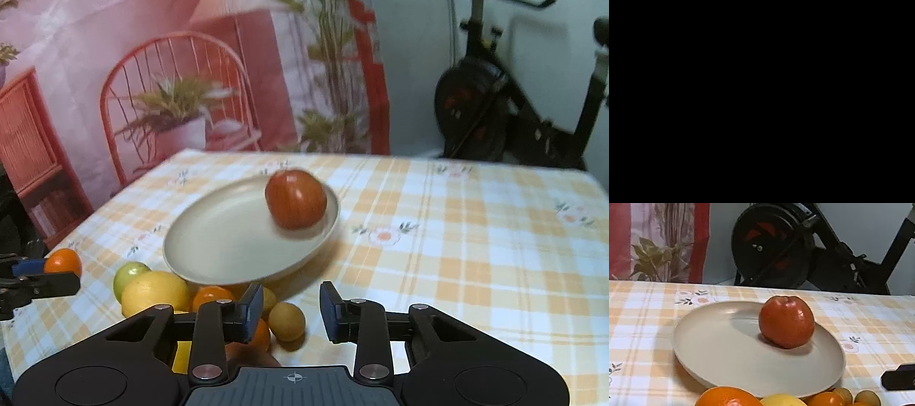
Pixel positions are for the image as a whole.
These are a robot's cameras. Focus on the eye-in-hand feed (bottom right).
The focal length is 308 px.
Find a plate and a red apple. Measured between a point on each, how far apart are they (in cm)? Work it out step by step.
Plate: pixel (726, 352), depth ~ 35.5 cm
Red apple: pixel (787, 321), depth ~ 35.4 cm
Gap across the image ~ 7.9 cm
Depth gap = 35.5 - 35.4 = 0.1 cm
Total distance = sqrt(gap across the image**2 + depth gap**2) = sqrt(7.9**2 + 0.1**2) = 7.9 cm
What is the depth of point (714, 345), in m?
0.362
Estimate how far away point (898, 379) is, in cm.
22.3
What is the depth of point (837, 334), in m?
0.428
